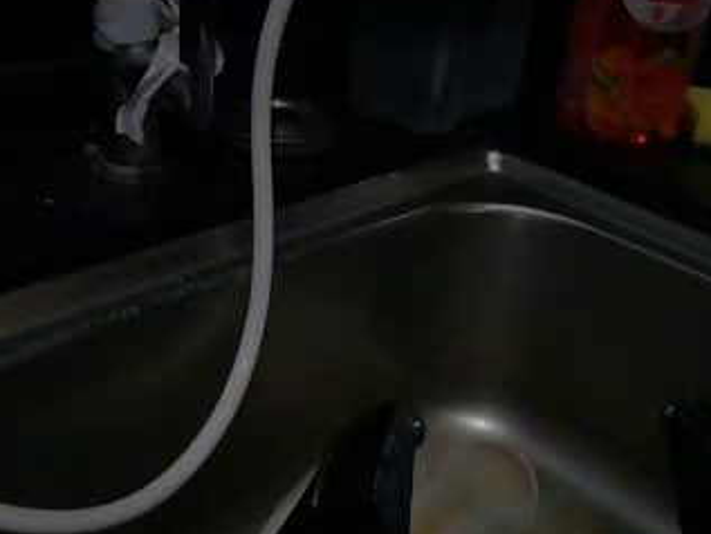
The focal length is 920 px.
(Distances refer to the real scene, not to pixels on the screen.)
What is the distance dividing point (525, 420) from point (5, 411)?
0.345 metres

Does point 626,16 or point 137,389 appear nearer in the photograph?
point 137,389

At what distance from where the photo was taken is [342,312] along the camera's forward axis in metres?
0.546

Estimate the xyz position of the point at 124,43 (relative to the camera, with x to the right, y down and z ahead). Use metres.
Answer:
(-0.106, -0.103, 0.439)

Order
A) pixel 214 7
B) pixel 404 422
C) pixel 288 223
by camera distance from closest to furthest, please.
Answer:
pixel 404 422 < pixel 214 7 < pixel 288 223

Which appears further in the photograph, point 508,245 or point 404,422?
point 508,245

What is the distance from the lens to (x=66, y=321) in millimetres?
422

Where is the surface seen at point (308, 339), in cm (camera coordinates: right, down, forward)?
(-2.7, 4.2, 53.1)

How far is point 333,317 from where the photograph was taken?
1.773ft

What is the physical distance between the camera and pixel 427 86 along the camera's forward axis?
1.948 ft

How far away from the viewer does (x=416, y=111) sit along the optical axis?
60.2 cm

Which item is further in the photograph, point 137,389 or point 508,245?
point 508,245

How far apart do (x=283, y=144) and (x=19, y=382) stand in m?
0.206

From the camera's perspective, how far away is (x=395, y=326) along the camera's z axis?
583 mm

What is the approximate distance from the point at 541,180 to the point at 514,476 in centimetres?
19.9

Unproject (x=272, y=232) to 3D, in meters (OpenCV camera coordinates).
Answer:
(-0.044, -0.018, 0.499)

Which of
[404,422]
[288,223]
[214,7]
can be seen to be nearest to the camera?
[404,422]

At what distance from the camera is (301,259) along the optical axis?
1.669ft

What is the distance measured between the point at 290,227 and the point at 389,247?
0.075 m

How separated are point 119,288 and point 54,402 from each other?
6.0cm

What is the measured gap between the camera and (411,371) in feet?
1.991

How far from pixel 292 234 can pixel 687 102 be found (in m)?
0.318

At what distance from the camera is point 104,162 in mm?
478
